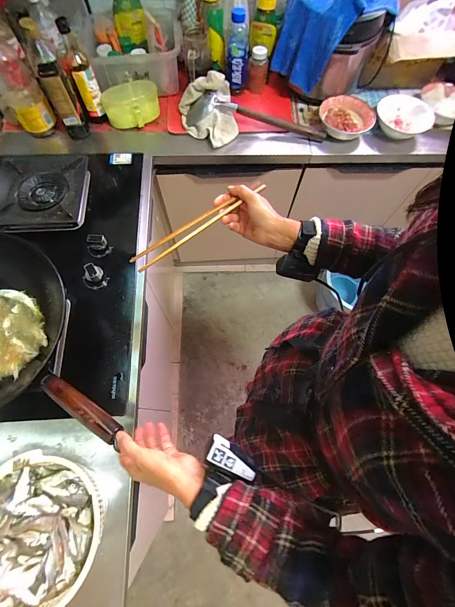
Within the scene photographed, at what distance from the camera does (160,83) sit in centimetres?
91.1

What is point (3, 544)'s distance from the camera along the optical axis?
42.6 centimetres

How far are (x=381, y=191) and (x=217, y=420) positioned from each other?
1.162 meters

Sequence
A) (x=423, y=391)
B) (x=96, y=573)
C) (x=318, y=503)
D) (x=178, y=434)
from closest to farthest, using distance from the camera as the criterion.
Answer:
1. (x=423, y=391)
2. (x=318, y=503)
3. (x=96, y=573)
4. (x=178, y=434)

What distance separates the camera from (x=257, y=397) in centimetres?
59.9

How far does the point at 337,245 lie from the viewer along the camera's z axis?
1.483 feet

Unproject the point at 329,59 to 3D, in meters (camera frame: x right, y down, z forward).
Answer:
(0.277, -0.664, 0.782)

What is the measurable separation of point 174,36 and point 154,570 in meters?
1.799

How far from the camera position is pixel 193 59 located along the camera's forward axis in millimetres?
820

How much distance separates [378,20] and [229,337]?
1159mm

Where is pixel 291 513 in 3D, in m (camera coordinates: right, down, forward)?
(0.074, 0.241, 0.330)

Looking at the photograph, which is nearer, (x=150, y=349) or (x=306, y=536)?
(x=306, y=536)

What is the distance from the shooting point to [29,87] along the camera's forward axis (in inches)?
30.03

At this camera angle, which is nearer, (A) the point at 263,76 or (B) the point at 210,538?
(B) the point at 210,538

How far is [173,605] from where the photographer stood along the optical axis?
0.999 m

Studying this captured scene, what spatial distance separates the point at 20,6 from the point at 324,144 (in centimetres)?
92.0

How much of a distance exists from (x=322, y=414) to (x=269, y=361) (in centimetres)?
23.9

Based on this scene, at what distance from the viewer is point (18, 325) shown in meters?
0.585

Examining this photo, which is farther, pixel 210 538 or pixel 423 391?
pixel 210 538

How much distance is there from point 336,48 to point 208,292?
991 millimetres

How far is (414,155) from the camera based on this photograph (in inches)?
34.41

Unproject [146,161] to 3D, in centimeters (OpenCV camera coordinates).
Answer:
(-23.8, -41.8, 84.8)

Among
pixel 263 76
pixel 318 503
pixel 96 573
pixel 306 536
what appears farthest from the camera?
pixel 263 76
